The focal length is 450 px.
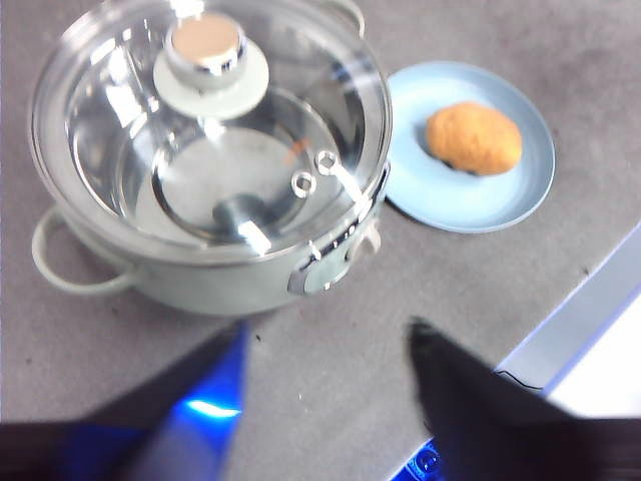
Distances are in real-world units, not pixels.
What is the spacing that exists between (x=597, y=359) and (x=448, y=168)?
0.23 meters

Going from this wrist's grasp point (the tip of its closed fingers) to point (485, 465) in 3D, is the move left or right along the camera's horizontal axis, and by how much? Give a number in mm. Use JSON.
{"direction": "right", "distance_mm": 29}

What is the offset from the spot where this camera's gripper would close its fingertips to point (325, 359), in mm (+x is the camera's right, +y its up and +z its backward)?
(-2, -75, -257)

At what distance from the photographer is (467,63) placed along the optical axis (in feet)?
1.74

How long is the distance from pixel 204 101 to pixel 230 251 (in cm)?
9.4

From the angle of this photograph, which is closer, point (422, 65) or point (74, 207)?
point (74, 207)

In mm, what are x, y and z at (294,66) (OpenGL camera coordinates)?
(-27, 143, -373)

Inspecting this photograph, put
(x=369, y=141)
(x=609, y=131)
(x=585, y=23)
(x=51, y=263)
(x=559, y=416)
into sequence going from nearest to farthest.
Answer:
(x=559, y=416)
(x=369, y=141)
(x=51, y=263)
(x=609, y=131)
(x=585, y=23)

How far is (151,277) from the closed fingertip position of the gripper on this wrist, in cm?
19.4

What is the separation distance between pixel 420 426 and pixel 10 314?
14.04 inches

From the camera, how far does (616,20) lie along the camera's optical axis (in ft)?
1.88

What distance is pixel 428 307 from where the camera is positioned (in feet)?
1.36

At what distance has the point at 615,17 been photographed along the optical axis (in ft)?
1.89

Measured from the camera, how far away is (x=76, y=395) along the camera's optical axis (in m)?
0.37

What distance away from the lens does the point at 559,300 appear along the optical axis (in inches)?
16.81

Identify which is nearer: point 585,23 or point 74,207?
point 74,207

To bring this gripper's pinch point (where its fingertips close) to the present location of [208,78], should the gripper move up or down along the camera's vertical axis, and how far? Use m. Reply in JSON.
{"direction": "up", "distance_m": 0.122}

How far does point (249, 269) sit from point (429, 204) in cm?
23.1

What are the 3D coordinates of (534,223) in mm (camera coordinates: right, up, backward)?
(206, 17, -455)

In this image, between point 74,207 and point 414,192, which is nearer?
point 74,207

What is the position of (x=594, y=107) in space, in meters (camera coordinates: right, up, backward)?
(0.301, 0.151, -0.517)

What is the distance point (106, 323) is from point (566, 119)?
0.51 metres

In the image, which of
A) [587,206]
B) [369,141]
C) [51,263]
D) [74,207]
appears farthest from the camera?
[587,206]

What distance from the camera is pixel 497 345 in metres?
0.41

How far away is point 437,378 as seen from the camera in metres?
0.11

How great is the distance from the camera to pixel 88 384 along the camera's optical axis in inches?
14.56

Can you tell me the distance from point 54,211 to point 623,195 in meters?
0.52
